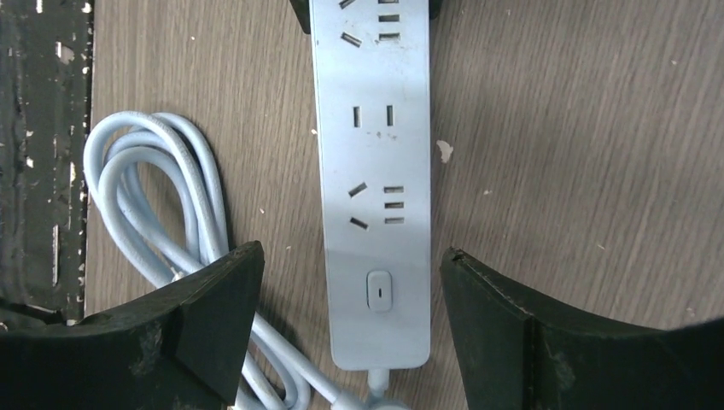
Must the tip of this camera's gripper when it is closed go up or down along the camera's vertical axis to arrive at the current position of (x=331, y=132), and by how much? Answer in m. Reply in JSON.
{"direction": "up", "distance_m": 0.047}

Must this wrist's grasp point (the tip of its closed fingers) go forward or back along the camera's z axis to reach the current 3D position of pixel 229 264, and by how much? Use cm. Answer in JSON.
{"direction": "back", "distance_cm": 3.0}

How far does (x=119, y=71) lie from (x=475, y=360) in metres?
0.217

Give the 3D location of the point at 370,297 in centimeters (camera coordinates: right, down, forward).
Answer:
(0.5, 3.7, 15.5)

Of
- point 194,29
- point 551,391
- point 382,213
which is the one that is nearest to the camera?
point 551,391

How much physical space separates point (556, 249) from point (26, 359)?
0.181 m

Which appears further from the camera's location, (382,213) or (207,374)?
(382,213)

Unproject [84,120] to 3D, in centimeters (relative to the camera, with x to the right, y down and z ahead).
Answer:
(-15.1, -5.0, 20.2)

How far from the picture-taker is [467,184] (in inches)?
6.73

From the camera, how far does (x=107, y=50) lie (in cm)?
19.3

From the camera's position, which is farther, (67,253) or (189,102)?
(67,253)

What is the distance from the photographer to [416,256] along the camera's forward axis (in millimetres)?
153

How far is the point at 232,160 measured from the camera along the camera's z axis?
0.191 meters

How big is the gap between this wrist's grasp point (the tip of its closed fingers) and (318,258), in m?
0.046

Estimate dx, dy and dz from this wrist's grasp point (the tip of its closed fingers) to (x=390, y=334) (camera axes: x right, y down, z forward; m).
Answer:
(0.017, 0.036, 0.010)

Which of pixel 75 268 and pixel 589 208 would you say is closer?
pixel 589 208

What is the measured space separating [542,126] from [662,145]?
0.159ft

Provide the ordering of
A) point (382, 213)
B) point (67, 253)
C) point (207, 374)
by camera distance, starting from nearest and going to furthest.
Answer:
point (207, 374) < point (382, 213) < point (67, 253)

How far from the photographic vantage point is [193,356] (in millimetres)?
88

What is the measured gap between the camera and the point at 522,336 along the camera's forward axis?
3.08 inches

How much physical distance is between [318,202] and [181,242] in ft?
0.273

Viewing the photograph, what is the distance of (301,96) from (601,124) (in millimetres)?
134

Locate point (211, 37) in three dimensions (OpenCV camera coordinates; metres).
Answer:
(-0.072, -0.085, 0.181)

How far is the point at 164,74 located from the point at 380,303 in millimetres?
158

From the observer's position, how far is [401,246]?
15.2cm

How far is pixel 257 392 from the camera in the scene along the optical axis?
0.617ft

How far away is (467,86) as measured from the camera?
164 mm
